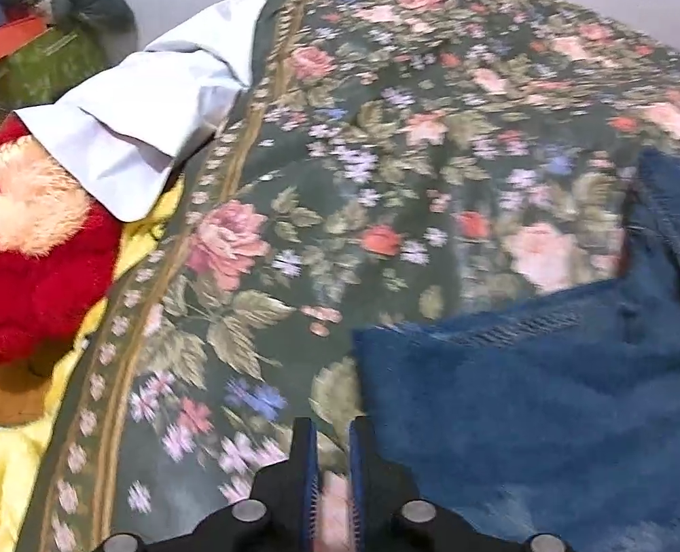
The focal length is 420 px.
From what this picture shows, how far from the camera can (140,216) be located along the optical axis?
318 millimetres

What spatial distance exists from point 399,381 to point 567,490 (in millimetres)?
97

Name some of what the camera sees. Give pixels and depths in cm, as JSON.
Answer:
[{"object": "white cloth", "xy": [143, 113], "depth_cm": 36.4}, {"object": "red plush toy", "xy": [14, 255], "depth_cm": 26.2}, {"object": "dark green floral bedspread", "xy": [333, 160], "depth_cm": 26.2}, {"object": "green box", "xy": [21, 65], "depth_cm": 81.5}]

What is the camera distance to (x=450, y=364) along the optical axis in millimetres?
198

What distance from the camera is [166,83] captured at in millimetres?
395

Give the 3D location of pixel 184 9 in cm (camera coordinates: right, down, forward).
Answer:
(-51.0, -92.0, 113.2)

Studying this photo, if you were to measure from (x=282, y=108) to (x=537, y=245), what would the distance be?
240mm

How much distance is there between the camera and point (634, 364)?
179 millimetres

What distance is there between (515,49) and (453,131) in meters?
0.266

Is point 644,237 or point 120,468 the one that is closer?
point 120,468

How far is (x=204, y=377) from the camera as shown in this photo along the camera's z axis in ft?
0.574

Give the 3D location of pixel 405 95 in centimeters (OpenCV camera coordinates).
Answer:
(6.2, -17.2, 36.8)

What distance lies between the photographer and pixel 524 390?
0.610 ft

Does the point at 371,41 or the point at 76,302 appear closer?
the point at 76,302

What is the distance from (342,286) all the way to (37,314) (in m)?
0.239

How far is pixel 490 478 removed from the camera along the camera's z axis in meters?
0.162

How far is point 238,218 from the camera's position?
23.2 cm

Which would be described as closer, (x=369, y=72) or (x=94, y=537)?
(x=94, y=537)
